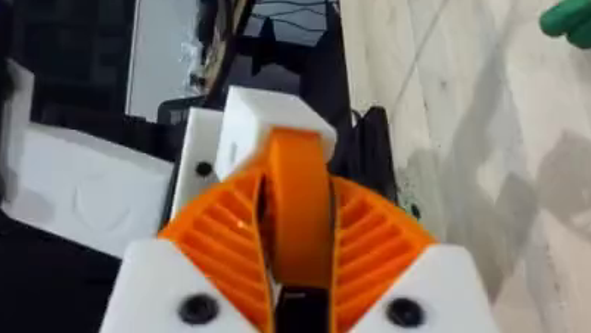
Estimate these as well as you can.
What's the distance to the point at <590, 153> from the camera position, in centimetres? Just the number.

27.1

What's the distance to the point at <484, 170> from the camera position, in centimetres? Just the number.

34.9

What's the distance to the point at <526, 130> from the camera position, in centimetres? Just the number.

31.6

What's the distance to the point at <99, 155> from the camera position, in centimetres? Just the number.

28.3

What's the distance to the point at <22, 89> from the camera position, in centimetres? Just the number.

28.3

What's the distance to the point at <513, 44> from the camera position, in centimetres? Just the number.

33.6

